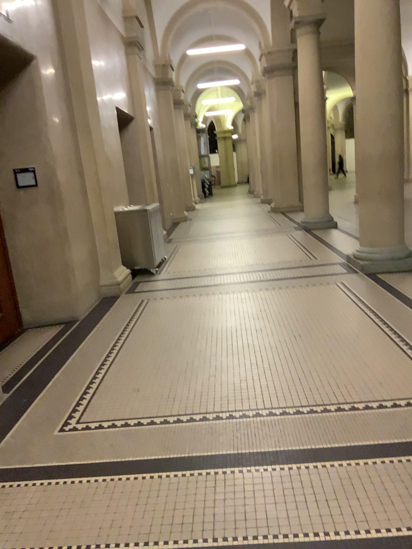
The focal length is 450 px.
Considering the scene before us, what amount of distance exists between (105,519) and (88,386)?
1332mm

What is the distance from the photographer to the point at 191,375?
320 cm

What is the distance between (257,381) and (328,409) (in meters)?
0.55

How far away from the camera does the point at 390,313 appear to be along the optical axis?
3.97 meters

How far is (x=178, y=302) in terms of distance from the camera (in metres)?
4.96

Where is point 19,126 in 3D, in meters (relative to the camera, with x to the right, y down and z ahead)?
(-1.86, -1.42, 4.56)

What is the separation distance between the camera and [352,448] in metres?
2.24

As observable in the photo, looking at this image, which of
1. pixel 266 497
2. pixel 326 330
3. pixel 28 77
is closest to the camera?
pixel 266 497

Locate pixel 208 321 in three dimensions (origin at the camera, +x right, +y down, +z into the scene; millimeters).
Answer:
(29, 499, 4262)

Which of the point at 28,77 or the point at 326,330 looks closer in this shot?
the point at 326,330

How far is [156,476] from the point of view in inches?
86.8

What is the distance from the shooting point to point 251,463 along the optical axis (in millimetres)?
2219

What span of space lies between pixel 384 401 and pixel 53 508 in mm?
1833

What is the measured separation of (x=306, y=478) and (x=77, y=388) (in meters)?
1.78

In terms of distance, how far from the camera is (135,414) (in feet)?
9.11

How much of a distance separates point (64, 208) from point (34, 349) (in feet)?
5.34

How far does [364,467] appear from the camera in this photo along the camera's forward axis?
6.88ft

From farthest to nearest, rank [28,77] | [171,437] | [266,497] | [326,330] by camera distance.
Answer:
[28,77], [326,330], [171,437], [266,497]

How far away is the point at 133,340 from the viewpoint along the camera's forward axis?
400 cm

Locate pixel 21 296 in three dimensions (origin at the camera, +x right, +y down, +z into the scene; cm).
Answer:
(-196, 29, 486)

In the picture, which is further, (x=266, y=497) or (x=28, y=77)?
(x=28, y=77)

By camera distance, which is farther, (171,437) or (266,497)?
(171,437)

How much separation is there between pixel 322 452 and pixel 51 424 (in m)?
1.59
